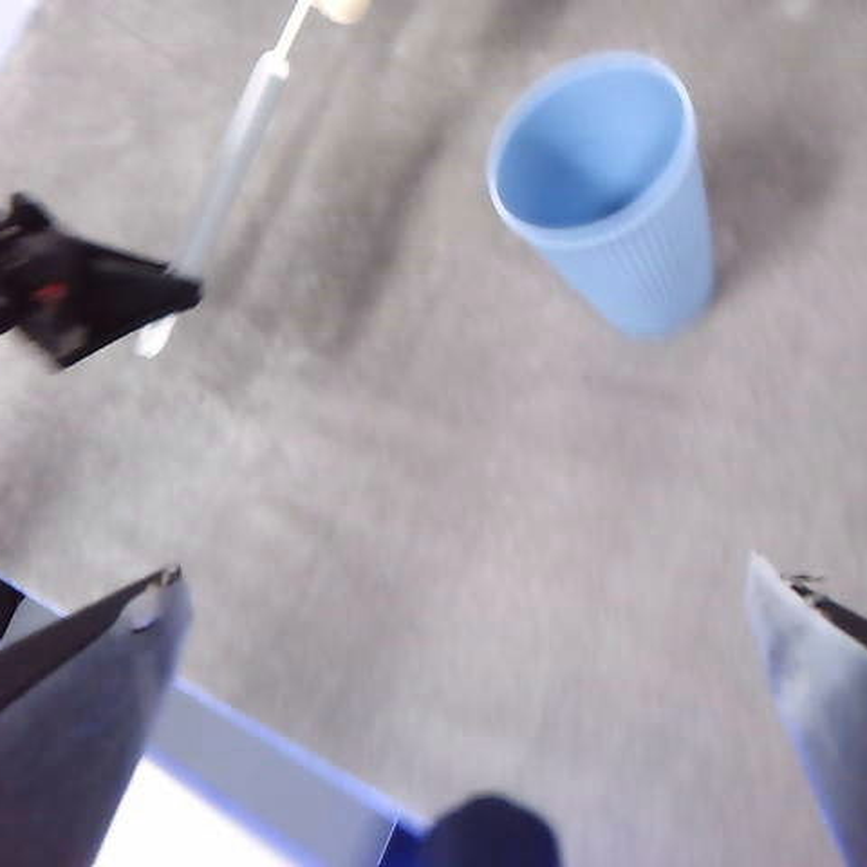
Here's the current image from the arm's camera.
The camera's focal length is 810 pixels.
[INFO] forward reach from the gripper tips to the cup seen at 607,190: 28 cm
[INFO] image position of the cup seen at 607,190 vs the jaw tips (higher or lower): higher
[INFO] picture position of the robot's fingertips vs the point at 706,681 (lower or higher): higher
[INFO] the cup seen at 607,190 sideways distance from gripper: right: 6 cm
